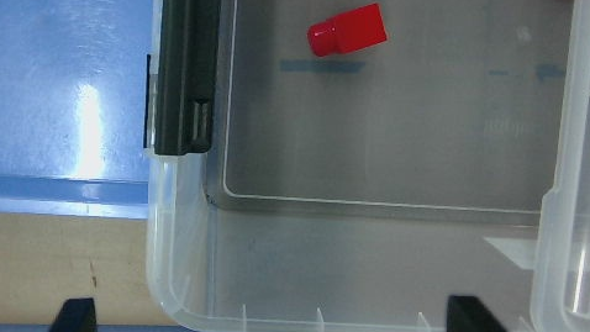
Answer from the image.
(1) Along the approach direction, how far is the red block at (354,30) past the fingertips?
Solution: About 298 millimetres.
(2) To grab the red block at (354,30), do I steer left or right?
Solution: Right.
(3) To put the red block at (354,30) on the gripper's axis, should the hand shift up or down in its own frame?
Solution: Up.
